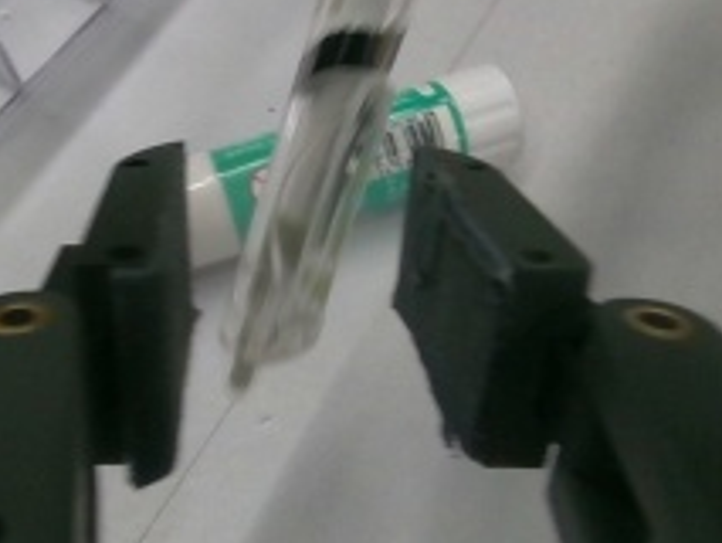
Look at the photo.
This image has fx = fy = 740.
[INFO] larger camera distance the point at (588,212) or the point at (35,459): the point at (588,212)
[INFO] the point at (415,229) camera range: 11.2 centimetres
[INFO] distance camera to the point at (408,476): 15.6 centimetres
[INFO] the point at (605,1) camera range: 22.3 centimetres
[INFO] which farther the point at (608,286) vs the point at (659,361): the point at (608,286)
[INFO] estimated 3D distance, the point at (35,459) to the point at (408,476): 10.8 centimetres
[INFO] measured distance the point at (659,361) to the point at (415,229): 4.3 centimetres
